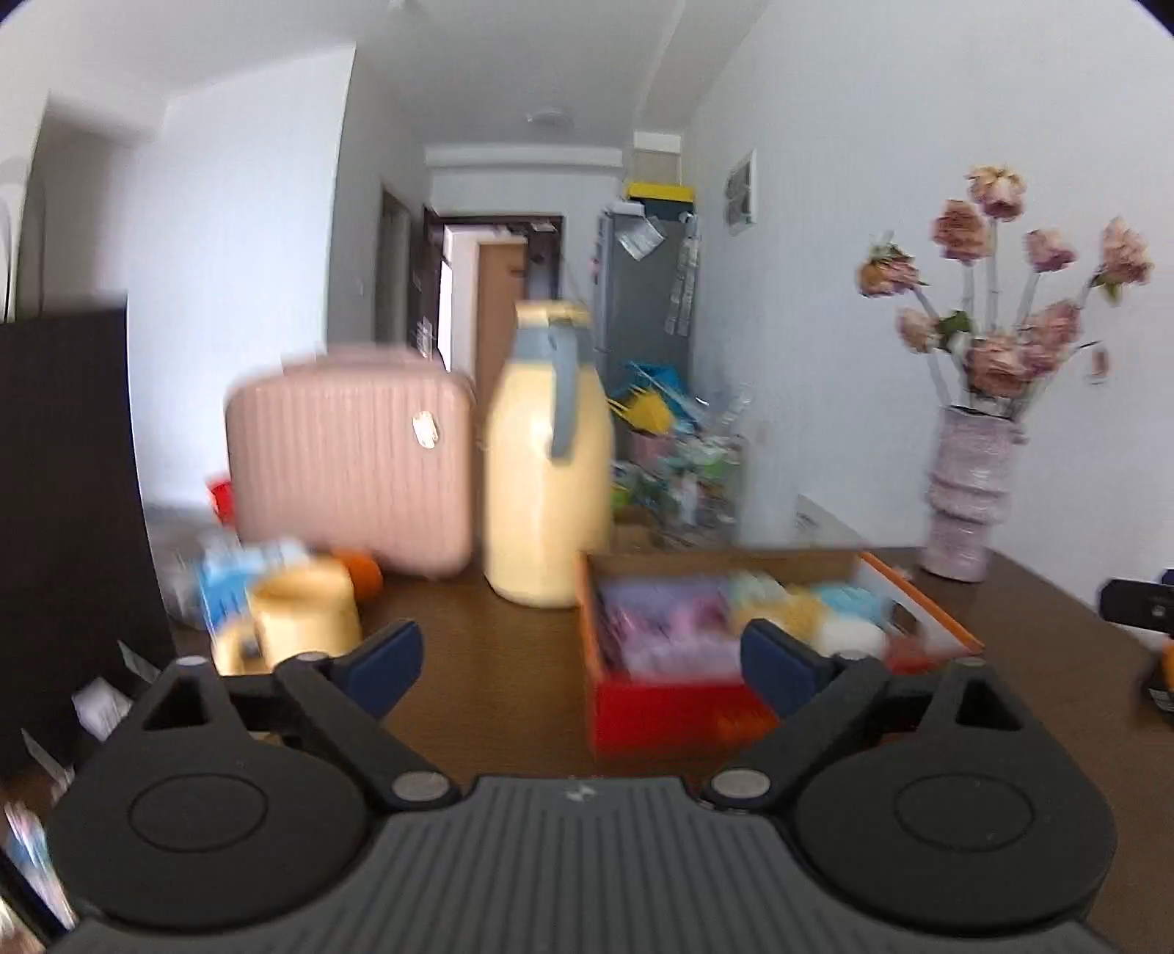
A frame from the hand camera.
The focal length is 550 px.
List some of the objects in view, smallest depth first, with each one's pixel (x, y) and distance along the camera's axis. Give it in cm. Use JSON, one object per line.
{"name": "red cardboard box", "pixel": [626, 717], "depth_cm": 34.8}
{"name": "yellow mug", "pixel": [311, 606], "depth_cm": 39.1}
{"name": "dried pink flower", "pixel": [999, 191], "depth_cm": 42.5}
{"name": "dried pink flower", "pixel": [961, 232], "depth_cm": 45.8}
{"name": "dried pink flower", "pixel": [997, 368], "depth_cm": 46.3}
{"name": "dried pink flower", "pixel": [888, 271], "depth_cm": 47.6}
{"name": "dried pink flower", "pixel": [1039, 360], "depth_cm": 48.7}
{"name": "yellow thermos jug", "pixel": [549, 437], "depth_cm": 52.1}
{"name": "pink suitcase", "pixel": [369, 448], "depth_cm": 57.1}
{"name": "pink ceramic vase", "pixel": [969, 488], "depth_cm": 62.1}
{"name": "dried pink flower", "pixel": [916, 329], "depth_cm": 64.5}
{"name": "yellow box", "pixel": [634, 191], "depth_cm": 303.8}
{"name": "gray refrigerator", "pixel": [635, 318], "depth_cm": 309.0}

